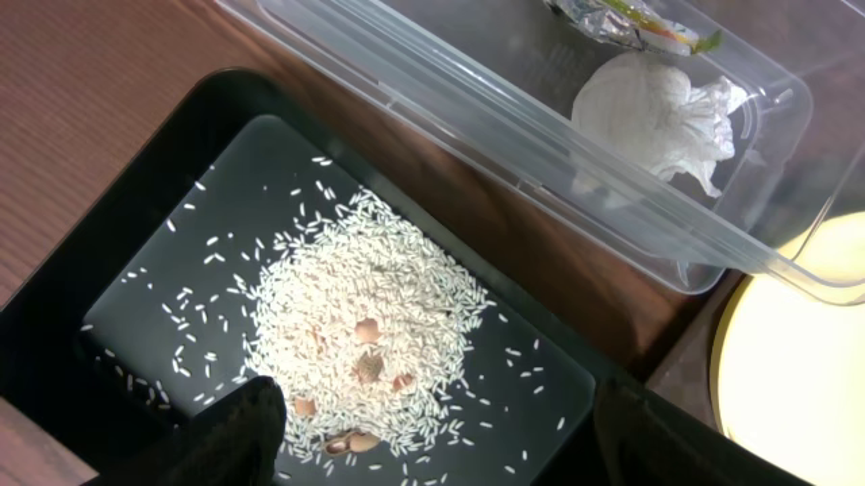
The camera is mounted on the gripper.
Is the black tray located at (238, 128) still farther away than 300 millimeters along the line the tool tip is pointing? Nope
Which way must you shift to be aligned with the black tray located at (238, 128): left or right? Confirmed: left.
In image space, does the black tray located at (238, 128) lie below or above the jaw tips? The black tray located at (238, 128) appears above the jaw tips in the camera image.
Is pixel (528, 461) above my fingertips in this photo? Nope.
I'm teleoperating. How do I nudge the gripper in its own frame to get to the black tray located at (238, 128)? Move the gripper 107 millimeters to the left, 24 millimeters up and 171 millimeters forward.
